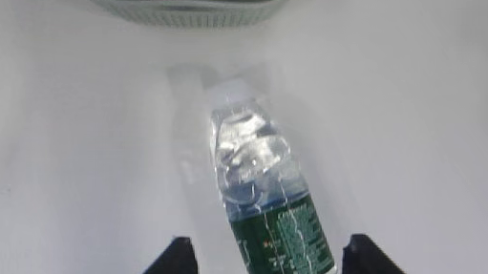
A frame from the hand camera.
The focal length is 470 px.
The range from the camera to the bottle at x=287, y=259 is 30.6 centimetres.
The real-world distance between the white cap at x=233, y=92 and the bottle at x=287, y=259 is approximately 12.0 centimetres.
